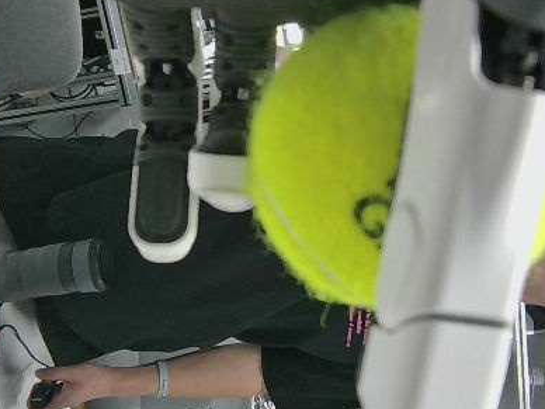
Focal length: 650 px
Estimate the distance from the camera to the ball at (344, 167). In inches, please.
4.1
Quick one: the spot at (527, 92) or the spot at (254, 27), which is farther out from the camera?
spot at (254, 27)
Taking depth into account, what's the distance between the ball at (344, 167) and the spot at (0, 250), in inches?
37.9
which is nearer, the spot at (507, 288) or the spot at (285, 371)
spot at (507, 288)
